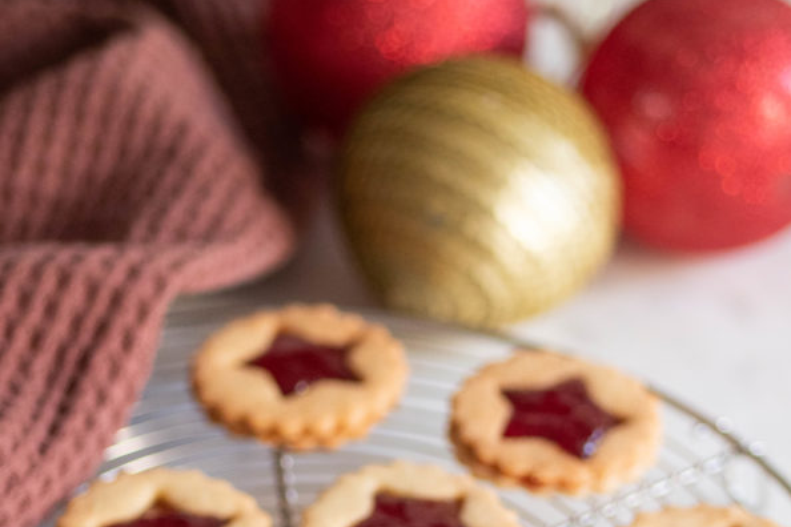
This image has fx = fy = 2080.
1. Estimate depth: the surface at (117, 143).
around 60.4 centimeters
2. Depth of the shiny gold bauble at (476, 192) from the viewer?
around 58.6 centimeters
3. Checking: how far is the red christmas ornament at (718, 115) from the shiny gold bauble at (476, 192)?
around 8.5 centimeters
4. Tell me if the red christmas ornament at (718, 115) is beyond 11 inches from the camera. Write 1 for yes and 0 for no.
1
